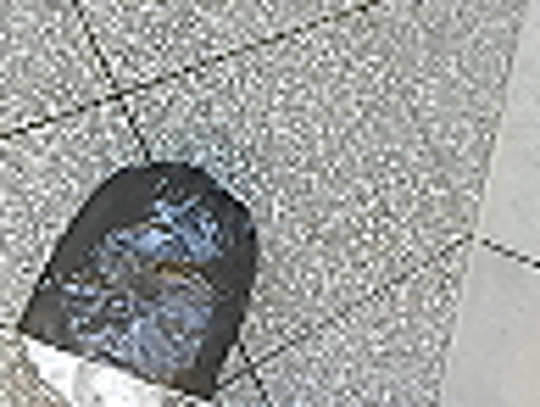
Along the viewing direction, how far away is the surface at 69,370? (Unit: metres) I'd say 0.723 m.
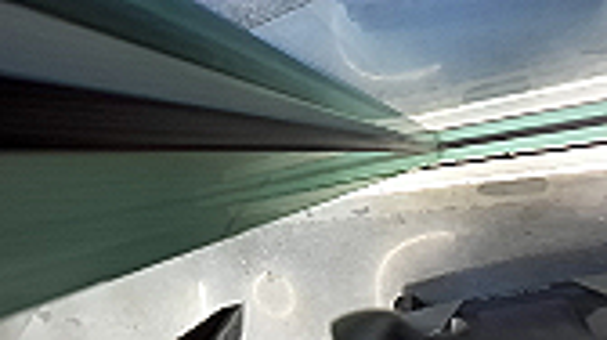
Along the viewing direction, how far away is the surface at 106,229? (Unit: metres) I'd say 0.110 m.
